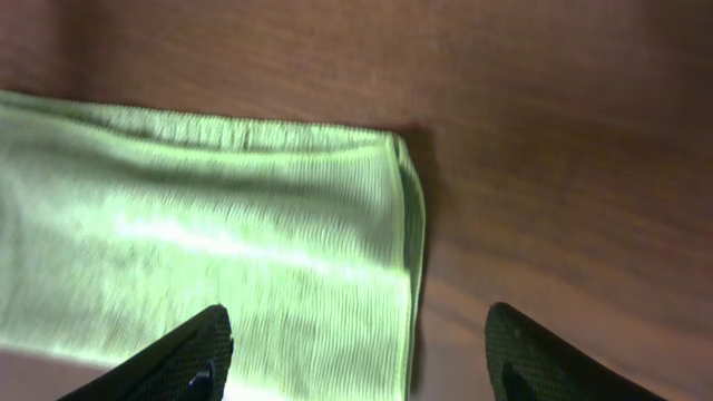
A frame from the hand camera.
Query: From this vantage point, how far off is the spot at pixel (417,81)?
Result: The spot at pixel (417,81) sits about 17.5 cm away.
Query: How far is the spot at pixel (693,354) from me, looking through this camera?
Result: Around 15.4 cm.
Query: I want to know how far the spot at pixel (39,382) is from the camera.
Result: About 22.4 cm from the camera.
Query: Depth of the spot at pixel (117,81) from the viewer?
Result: Looks like 20.9 cm.
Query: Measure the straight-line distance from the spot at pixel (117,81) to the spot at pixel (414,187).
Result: Approximately 18.2 cm.
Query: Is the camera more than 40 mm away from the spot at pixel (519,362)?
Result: yes
